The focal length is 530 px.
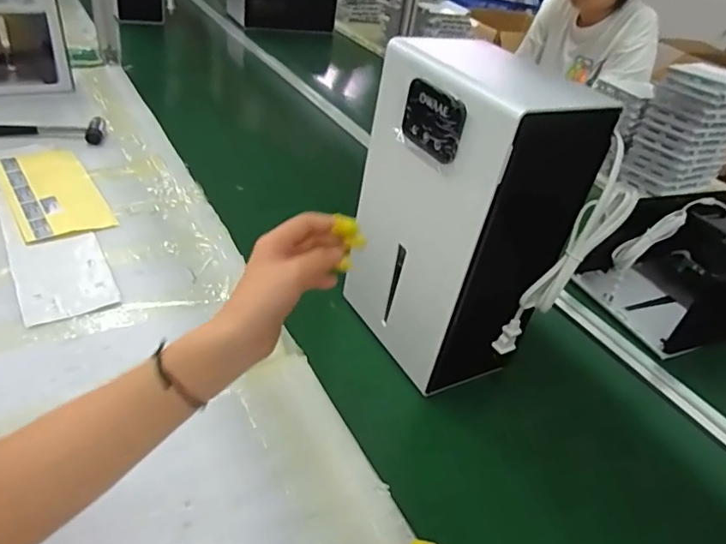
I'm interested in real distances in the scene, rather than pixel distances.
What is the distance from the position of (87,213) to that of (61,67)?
0.58 meters

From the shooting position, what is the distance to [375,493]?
49.5cm

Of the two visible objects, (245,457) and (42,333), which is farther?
(42,333)

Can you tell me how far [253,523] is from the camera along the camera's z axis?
1.518 feet

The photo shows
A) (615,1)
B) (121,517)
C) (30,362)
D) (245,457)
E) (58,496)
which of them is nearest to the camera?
(58,496)

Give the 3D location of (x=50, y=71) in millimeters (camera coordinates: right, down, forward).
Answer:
(-672, -430, 1163)

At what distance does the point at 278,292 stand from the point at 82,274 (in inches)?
17.14

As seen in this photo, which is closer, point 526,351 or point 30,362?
point 30,362

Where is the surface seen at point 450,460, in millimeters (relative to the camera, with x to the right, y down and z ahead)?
(107, 232, 644)

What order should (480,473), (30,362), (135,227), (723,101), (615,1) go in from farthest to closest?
(615,1) → (723,101) → (135,227) → (480,473) → (30,362)

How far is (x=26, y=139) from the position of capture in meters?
0.97

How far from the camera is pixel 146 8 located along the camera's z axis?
5.804 feet

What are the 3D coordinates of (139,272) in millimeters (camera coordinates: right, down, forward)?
(-303, 2, 720)

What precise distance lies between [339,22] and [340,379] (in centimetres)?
180.3

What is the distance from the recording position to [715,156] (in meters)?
1.19

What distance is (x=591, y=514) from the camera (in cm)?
57.1

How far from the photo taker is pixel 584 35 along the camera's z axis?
5.206 ft

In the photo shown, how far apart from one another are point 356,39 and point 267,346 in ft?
6.33

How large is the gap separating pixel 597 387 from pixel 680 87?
0.82 m

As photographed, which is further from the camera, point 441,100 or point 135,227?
point 135,227

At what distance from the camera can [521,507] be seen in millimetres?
600

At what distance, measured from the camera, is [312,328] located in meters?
0.75

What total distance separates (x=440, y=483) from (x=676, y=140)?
0.91 metres
